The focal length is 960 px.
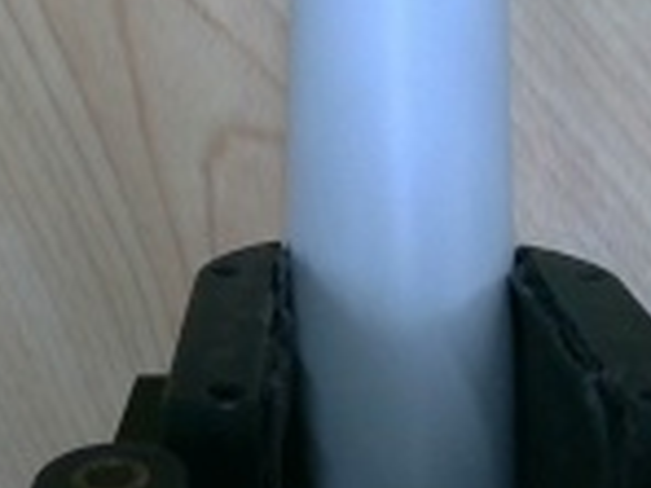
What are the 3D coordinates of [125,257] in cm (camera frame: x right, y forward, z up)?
(-2.6, 12.4, -0.2)

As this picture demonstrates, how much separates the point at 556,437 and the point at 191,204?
60mm

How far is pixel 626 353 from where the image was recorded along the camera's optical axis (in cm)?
7.8

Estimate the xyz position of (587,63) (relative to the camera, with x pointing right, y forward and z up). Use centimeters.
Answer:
(3.3, 12.1, 2.3)

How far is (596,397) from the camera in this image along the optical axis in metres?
0.076

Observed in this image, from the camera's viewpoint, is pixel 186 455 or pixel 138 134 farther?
pixel 138 134

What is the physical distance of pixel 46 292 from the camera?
0.125 metres

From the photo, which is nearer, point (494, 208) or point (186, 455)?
point (186, 455)

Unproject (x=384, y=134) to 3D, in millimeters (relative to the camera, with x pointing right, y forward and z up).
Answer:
(6, 91, 10)

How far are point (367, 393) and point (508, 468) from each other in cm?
1.6

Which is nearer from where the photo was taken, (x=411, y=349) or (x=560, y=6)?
(x=411, y=349)

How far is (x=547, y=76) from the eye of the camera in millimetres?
121

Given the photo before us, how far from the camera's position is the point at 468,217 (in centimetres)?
9.2

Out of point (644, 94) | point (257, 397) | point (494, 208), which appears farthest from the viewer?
point (644, 94)

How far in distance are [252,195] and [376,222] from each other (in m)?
0.036

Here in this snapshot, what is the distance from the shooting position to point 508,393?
0.307 ft

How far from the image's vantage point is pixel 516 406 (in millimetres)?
94

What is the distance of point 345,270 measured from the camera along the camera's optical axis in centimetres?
9.2

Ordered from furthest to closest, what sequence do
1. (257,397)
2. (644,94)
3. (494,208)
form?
1. (644,94)
2. (494,208)
3. (257,397)

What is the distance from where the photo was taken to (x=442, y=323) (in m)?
0.090

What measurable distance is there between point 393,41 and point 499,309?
28mm

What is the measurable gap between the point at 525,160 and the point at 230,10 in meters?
0.043
